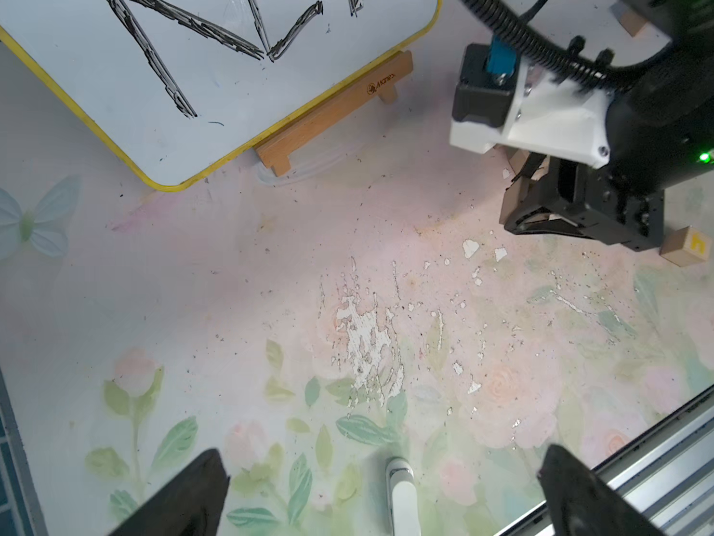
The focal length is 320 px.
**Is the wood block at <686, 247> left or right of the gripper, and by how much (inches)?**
right: 13.1 inches

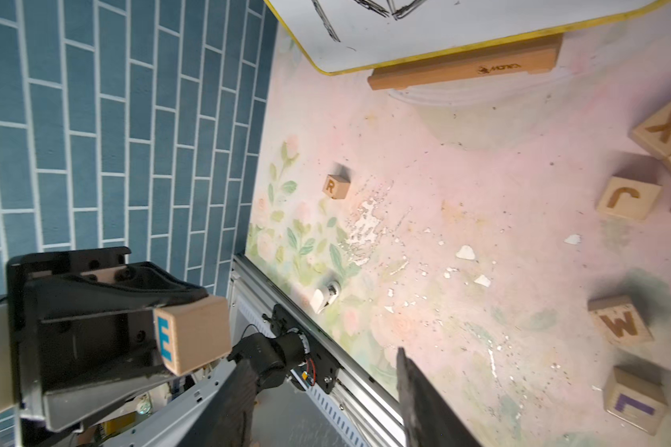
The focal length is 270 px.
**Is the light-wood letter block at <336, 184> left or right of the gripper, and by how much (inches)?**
right: 1.1 inches

